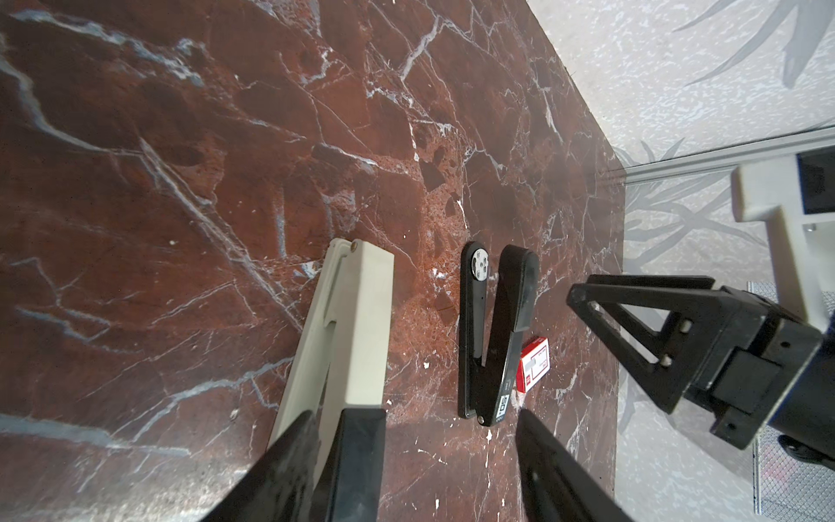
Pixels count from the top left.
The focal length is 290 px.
### How far away from the fingertips is the beige-and-black stapler at (357,316)? (in centimetres)
6.8

### How far to go forward till I'm level with the black stapler at (474,344)? (in centimetres)
15.1

### Estimate the camera's range to the staples. (in centimetres)
35.6

### Which way must you shift to be aligned with the black stapler at (474,344): left or right?
right

### The staples is on the left or the right of the end effector?
right

